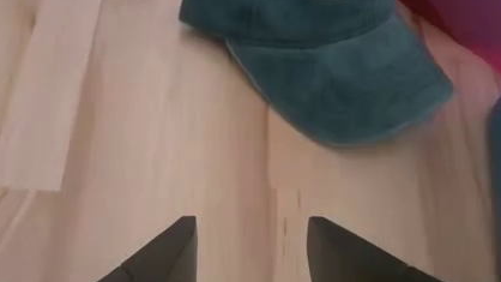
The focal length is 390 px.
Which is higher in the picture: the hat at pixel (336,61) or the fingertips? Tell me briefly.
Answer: In the picture, the hat at pixel (336,61) appears higher than the fingertips.
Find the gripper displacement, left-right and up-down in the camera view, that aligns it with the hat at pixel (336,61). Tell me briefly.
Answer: The move is 7.2 cm right and 2.8 cm up.
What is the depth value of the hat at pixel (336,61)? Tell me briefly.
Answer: It's about 27.5 cm away.
